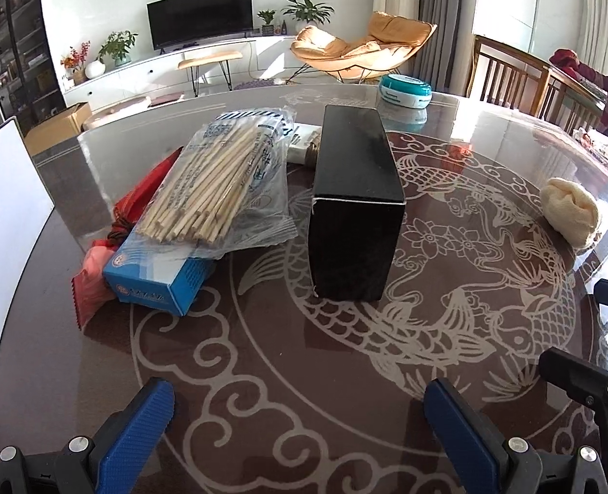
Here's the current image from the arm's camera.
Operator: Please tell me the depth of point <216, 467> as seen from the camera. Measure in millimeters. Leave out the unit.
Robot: 80
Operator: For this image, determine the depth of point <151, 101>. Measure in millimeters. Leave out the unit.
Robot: 1979
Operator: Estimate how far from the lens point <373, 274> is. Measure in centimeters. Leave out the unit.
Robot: 11.9
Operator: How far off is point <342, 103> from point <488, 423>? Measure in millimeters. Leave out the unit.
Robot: 357
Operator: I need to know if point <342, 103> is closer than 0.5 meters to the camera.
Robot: yes
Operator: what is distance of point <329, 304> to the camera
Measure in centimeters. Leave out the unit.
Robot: 13.2
